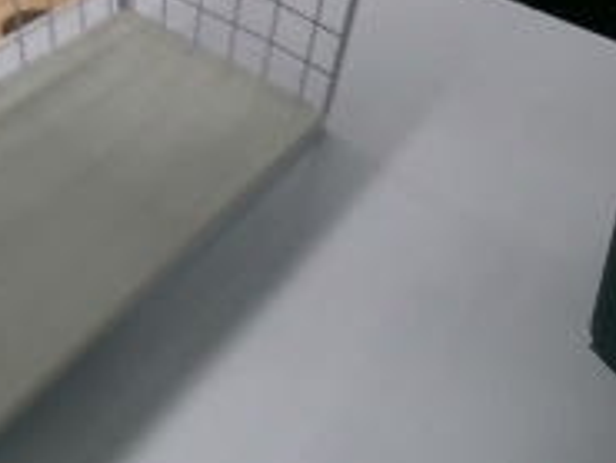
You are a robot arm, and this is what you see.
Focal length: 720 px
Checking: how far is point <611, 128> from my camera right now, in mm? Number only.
467
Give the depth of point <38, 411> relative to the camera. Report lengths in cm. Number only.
27.5
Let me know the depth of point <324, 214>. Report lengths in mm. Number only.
377
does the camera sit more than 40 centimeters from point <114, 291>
No
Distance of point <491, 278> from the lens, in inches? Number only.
14.6
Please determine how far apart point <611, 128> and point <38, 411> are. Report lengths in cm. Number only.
37.2
